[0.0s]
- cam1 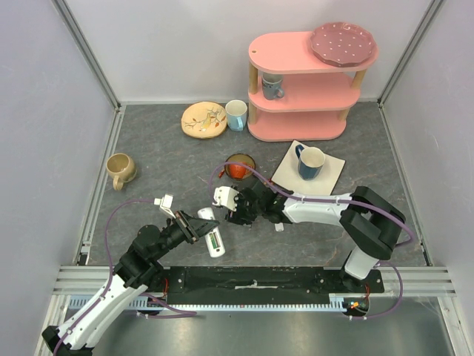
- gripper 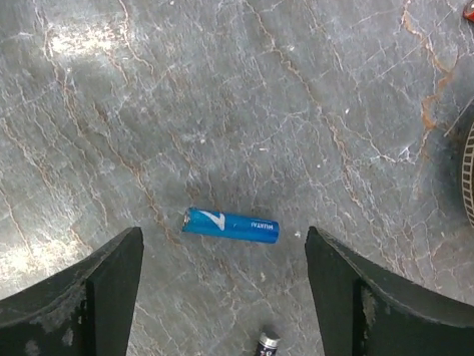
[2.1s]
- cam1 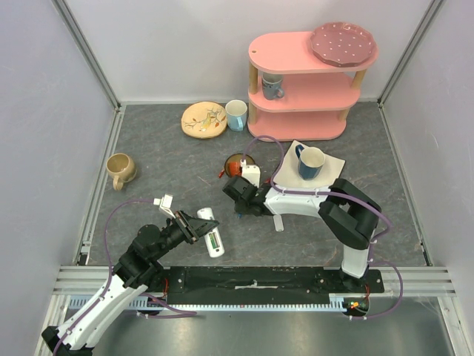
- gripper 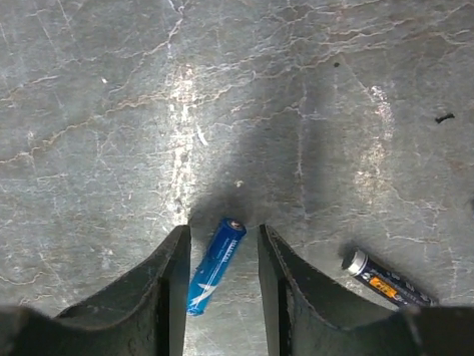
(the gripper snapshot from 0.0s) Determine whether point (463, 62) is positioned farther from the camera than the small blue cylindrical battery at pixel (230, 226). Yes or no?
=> yes
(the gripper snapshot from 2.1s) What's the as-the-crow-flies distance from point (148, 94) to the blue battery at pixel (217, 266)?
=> Estimated: 0.070 m.
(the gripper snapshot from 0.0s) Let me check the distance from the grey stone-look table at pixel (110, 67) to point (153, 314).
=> ~0.109 m
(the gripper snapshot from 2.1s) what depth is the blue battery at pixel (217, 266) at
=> 0.152 m, roughly.
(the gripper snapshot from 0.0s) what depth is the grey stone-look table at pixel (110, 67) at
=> Approximately 0.160 m.
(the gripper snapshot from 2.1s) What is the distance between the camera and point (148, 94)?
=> The depth is 0.144 m.
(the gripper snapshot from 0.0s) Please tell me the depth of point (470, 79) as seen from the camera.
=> Point (470, 79) sits about 0.202 m away.
